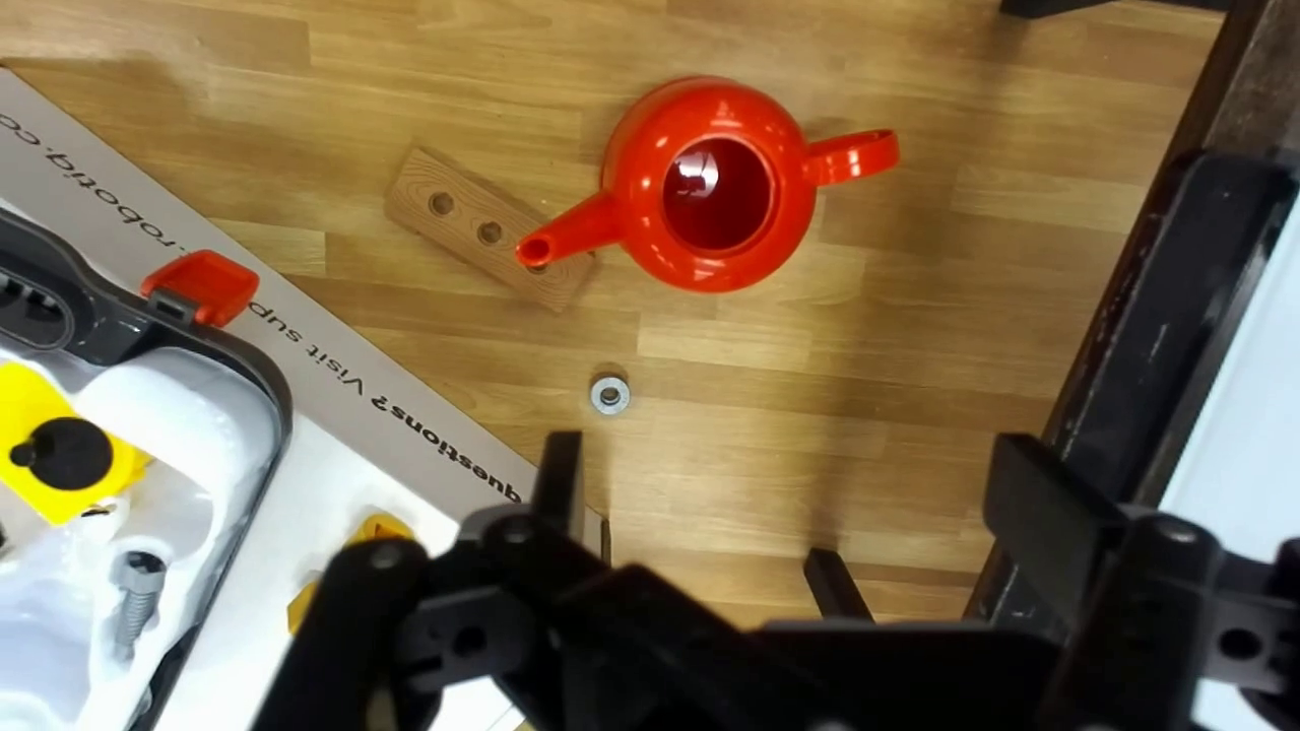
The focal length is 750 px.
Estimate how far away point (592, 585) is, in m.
0.096
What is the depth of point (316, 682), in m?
0.084
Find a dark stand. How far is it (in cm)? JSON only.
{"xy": [1138, 335], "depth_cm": 23.8}
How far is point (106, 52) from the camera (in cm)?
38.5
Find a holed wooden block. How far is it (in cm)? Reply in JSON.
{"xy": [467, 217], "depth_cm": 41.1}
